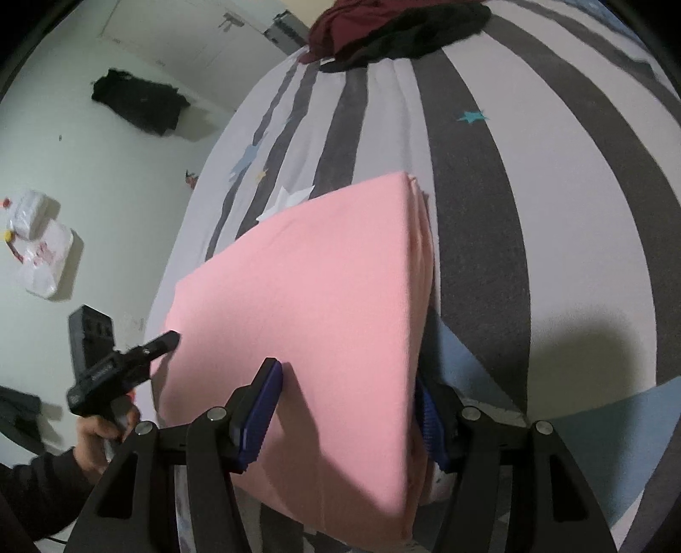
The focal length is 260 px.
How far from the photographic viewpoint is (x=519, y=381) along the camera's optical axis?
0.249ft

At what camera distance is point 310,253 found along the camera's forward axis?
13.0 centimetres

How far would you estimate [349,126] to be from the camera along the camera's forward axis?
19.9 cm

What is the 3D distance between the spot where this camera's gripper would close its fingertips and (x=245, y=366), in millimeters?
57

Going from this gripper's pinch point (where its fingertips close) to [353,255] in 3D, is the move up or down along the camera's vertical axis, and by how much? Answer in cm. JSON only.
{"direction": "up", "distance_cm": 5.4}

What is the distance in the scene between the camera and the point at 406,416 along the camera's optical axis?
0.080 m

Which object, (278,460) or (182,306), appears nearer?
(278,460)

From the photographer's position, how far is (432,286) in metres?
0.111

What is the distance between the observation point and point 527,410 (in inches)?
2.77

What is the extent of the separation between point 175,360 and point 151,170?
74.84 inches

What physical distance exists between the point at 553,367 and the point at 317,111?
326 millimetres

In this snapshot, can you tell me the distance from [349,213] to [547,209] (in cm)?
9.4

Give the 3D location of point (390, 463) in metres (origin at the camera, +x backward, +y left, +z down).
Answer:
(-0.075, -0.017, 0.057)

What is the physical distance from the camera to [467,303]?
0.099 m

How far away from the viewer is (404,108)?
164 mm

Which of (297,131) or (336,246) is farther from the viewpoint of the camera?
(297,131)

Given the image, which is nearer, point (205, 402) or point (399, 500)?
point (399, 500)

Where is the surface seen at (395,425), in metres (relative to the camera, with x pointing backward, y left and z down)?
(-0.079, -0.018, 0.043)

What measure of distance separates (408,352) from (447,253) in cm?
5.2

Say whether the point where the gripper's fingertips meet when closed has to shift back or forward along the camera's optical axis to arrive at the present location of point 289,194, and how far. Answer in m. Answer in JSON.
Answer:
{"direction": "forward", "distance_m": 0.084}

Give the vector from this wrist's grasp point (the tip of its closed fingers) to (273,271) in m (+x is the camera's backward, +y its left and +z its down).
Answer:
(-0.017, 0.040, -0.050)

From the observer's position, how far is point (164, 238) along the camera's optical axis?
4.791ft

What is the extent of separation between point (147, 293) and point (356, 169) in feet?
5.642

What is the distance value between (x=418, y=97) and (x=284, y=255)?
164 millimetres

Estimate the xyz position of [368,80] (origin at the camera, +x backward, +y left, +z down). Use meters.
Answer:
(-0.217, -0.030, -0.238)

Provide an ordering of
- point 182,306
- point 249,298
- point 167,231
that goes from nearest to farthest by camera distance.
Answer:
point 249,298, point 182,306, point 167,231

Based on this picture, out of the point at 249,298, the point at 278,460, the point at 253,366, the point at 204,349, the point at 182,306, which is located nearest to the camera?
the point at 278,460
